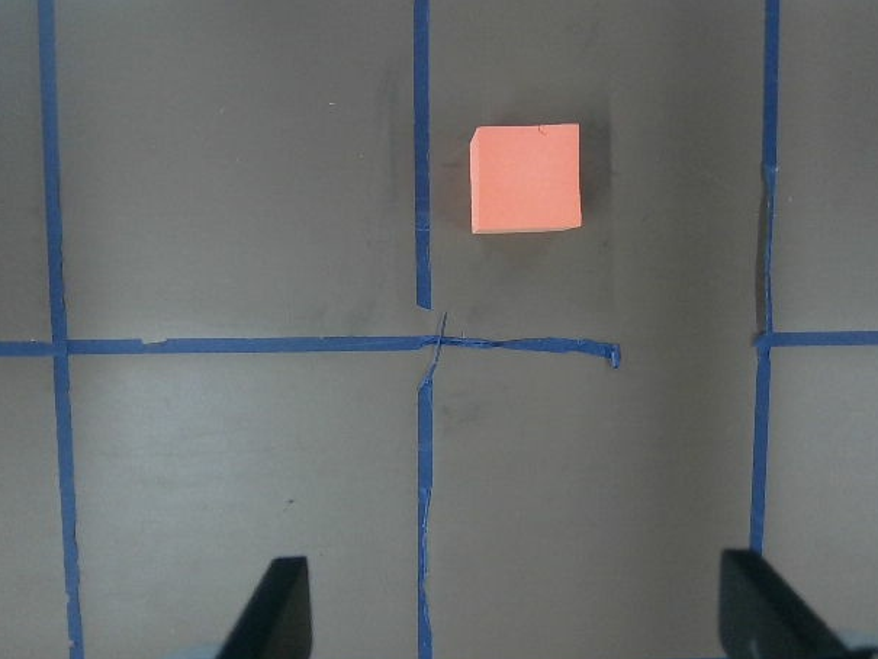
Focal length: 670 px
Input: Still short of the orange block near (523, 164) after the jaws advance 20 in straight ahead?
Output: no
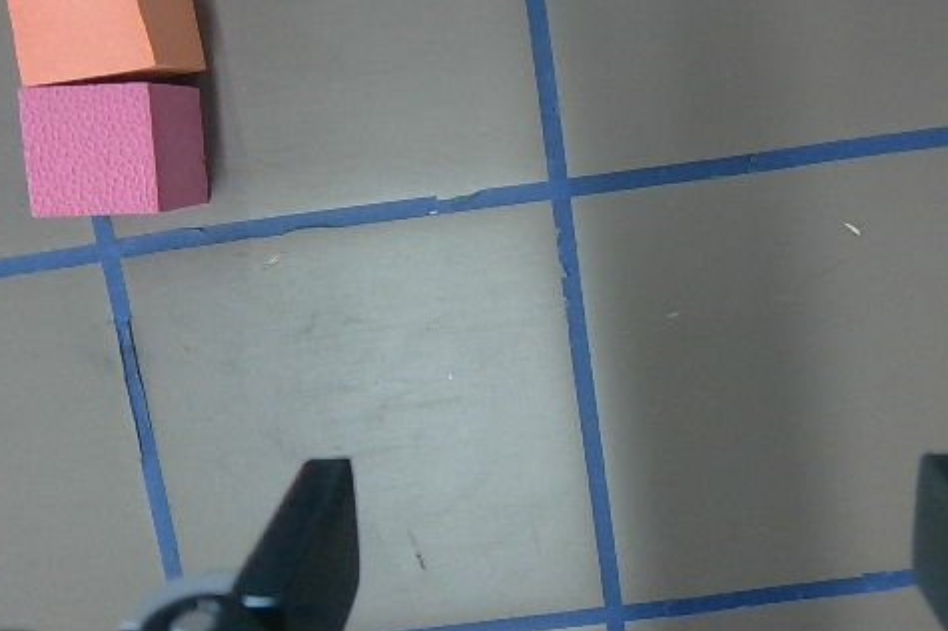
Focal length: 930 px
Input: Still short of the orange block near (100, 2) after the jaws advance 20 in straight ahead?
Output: no
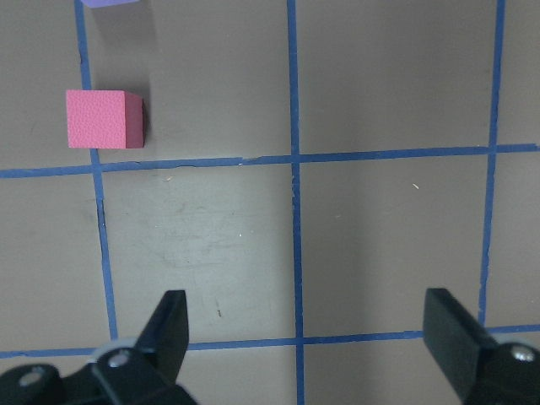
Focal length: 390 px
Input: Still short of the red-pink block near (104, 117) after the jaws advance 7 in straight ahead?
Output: yes
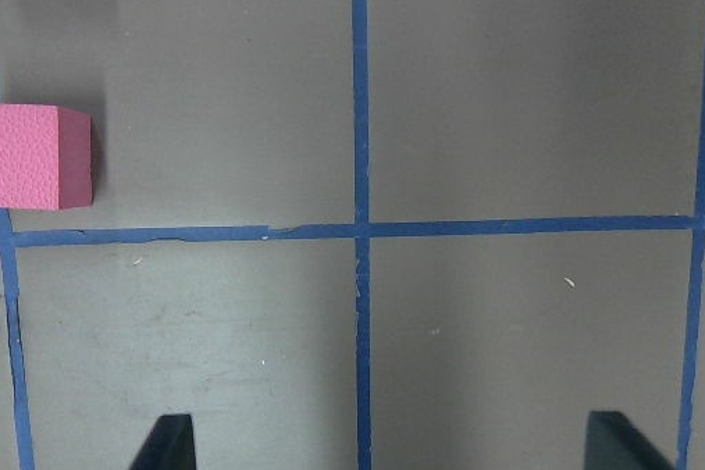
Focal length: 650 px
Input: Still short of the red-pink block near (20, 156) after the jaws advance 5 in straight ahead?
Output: yes
